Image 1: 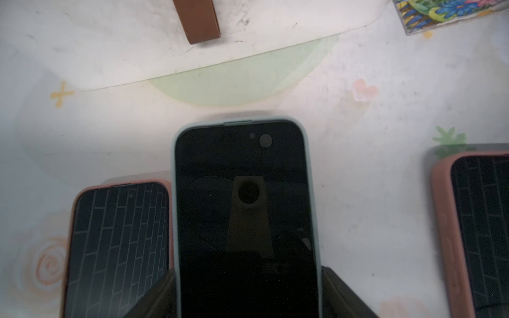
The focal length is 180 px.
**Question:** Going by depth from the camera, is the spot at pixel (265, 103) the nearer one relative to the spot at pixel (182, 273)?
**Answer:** nope

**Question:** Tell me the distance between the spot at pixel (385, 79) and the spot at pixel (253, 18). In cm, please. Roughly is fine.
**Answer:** Measured in 3D, the distance from the spot at pixel (385, 79) to the spot at pixel (253, 18) is 10 centimetres.

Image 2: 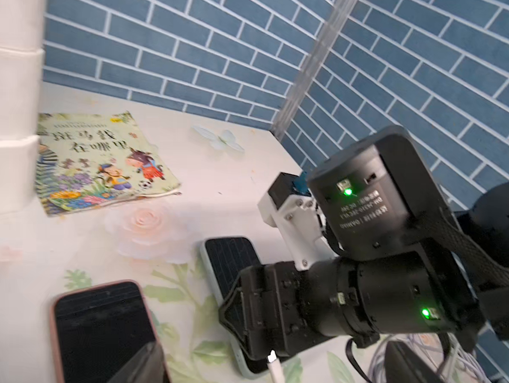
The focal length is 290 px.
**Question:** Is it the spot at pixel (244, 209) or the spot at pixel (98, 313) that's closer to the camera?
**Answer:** When the spot at pixel (244, 209) and the spot at pixel (98, 313) are compared by distance to the camera, the closer is the spot at pixel (98, 313).

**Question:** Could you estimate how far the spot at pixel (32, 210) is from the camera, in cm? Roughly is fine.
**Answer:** The spot at pixel (32, 210) is at a depth of 32 centimetres.

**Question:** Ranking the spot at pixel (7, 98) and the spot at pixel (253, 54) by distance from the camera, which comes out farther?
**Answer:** Measured from the camera, the farther of the spot at pixel (7, 98) and the spot at pixel (253, 54) is the spot at pixel (253, 54).

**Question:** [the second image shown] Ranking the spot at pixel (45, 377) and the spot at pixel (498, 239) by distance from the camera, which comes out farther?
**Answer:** Depth comparison of the spot at pixel (45, 377) and the spot at pixel (498, 239): the farther is the spot at pixel (45, 377).

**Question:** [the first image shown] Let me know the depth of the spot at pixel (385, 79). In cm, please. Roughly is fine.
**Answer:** The camera sees the spot at pixel (385, 79) at a depth of 12 centimetres.

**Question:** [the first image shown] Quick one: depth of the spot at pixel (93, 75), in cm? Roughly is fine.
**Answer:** The distance from the camera to the spot at pixel (93, 75) is 14 centimetres.

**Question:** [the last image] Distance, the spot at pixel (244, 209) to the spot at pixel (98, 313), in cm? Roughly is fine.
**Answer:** The straight-line distance between the spot at pixel (244, 209) and the spot at pixel (98, 313) is 26 centimetres.

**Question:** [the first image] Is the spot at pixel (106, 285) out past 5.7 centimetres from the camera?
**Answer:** yep

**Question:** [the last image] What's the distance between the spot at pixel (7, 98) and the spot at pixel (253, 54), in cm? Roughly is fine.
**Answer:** Measured point to point, the spot at pixel (7, 98) and the spot at pixel (253, 54) are 56 centimetres apart.

